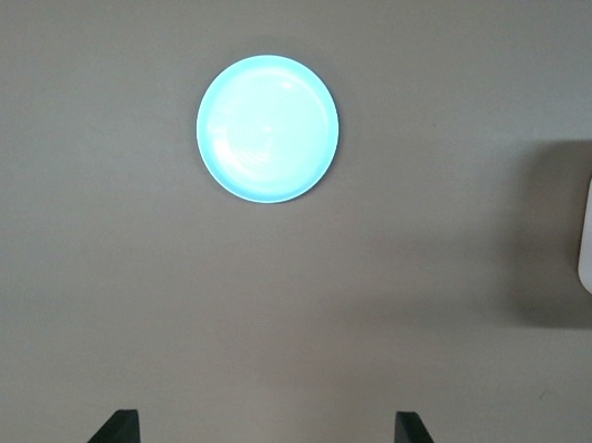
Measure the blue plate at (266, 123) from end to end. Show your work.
Physical span ≈ 18.4 cm
Endpoints: (267, 56), (267, 202)
Span in the image = 202 − 56 = 146 px
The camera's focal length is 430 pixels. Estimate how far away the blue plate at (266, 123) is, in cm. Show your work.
Distance = focal length × physical span ÷ span in the image = 430 × 18.4 ÷ 146 = 54.2 cm
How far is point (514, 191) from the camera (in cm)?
57.9
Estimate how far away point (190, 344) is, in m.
0.640
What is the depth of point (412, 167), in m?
0.579
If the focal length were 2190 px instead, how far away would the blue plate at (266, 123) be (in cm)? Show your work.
Distance = focal length × physical span ÷ span in the image = 2190 × 18.4 ÷ 146 = 276.0 cm
